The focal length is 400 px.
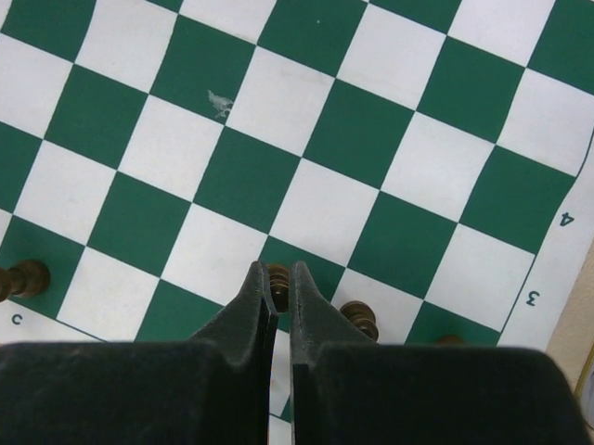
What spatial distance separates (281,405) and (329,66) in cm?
15.2

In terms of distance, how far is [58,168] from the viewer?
0.585 ft

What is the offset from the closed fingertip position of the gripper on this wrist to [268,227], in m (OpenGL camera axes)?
(-0.006, 0.015, -0.029)

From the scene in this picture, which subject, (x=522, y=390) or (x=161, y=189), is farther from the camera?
(x=161, y=189)

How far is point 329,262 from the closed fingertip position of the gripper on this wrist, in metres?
0.035

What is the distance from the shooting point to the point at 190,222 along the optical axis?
0.178 metres

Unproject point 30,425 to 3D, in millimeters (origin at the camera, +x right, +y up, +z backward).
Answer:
(-20, -15, -29)

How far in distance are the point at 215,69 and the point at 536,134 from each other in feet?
0.468

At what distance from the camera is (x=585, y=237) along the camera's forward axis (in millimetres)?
178

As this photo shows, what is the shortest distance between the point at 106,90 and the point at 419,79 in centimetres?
13.8

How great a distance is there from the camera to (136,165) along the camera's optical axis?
0.178 m

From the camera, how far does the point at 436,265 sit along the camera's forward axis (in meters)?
0.178

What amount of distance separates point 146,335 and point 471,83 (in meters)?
0.182

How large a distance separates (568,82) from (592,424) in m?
0.145

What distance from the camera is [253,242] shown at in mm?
178

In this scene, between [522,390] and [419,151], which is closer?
[522,390]

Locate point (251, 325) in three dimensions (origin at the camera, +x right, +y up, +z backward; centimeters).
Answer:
(-1.0, -2.2, -8.6)

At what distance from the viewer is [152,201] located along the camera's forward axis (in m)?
0.178

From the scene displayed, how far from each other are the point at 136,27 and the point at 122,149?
2.15 inches

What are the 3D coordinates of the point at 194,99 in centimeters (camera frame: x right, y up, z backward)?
(-4.6, 5.4, -17.7)

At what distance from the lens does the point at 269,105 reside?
17.7 cm

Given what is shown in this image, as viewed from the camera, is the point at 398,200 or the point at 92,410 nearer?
the point at 92,410

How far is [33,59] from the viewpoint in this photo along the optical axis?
178 mm

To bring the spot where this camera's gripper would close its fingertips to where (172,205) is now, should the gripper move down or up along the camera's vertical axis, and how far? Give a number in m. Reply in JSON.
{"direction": "up", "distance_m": 0.025}

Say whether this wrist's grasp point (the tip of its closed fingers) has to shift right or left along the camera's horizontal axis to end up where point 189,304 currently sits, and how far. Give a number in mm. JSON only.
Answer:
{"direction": "left", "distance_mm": 42}
